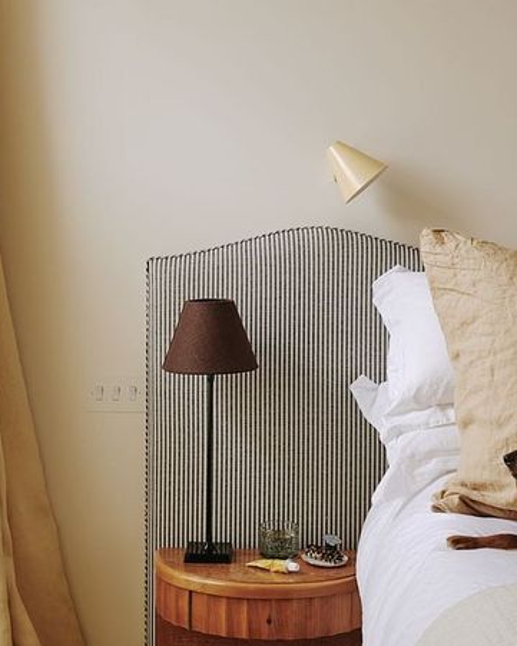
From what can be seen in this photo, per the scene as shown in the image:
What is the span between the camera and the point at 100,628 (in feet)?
8.94

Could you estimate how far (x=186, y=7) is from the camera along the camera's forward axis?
8.64ft

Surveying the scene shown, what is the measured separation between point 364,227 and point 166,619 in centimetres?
101

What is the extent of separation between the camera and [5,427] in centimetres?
258

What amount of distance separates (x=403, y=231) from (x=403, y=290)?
24 cm

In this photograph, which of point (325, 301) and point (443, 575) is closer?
point (443, 575)

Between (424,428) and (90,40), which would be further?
(90,40)

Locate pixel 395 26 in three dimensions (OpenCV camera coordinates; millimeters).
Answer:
(332, -717, 2630)

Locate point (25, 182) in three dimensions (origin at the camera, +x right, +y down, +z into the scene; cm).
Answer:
(-57, -34, 267)

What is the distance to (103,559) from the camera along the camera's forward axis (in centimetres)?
271

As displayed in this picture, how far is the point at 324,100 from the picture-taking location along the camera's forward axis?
2.64 metres

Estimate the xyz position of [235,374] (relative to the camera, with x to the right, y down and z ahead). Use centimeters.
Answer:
(-5, 12, 258)

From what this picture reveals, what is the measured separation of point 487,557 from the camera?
168 centimetres

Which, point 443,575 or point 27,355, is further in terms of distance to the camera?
point 27,355

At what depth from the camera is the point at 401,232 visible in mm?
2647

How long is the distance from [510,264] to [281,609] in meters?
0.89

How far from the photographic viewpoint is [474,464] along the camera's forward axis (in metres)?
1.92

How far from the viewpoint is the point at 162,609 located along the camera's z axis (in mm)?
2469

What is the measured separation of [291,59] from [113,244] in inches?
24.4

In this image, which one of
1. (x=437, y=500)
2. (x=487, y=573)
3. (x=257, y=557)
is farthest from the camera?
(x=257, y=557)

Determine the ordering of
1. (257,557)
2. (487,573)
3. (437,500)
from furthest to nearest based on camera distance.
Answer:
(257,557), (437,500), (487,573)

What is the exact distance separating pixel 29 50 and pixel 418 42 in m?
0.94

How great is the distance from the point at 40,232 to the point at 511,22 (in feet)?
4.10
